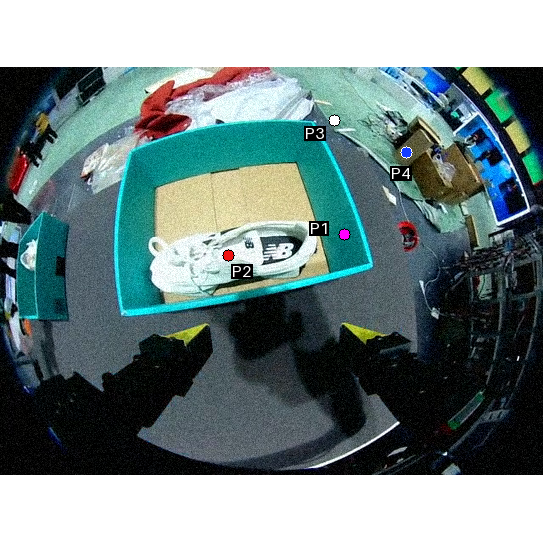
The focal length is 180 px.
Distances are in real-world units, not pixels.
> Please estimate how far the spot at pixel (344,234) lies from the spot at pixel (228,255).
19.0 cm
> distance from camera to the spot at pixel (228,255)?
25.0 cm
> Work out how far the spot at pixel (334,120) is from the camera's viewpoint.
151.5 cm
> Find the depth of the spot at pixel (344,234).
28.5 cm
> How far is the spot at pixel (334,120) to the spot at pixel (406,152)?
93.1 cm
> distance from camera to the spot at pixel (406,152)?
136.2 cm
